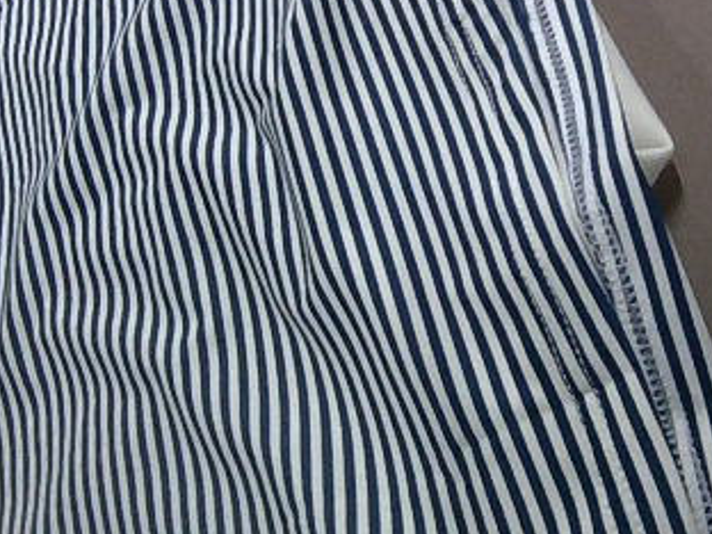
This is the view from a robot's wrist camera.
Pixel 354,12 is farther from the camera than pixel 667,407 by 98 mm.
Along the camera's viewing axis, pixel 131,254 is 384 mm out.
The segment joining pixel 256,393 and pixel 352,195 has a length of 69 mm.
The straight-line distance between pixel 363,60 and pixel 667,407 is 158 mm.
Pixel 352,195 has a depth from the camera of 333 mm.
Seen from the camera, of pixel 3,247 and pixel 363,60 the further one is pixel 3,247.
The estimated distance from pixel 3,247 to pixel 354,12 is 169 mm.
